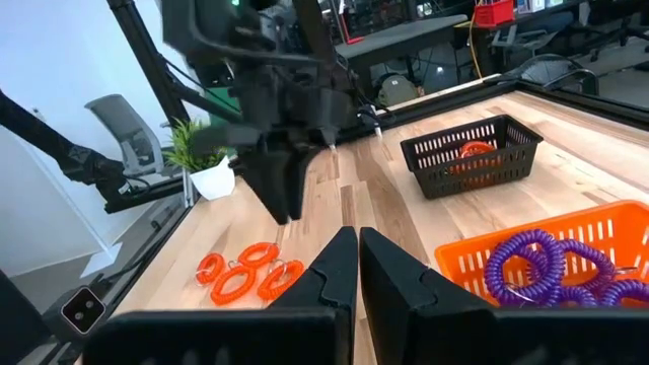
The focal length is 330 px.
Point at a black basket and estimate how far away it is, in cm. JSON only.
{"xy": [449, 175], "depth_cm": 41.1}
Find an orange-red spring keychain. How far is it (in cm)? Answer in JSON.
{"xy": [213, 264], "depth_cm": 45.8}
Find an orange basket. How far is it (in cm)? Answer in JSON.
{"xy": [609, 226], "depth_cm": 24.7}
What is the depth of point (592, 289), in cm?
23.6
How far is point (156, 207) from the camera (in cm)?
361.1
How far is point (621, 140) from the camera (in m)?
0.422
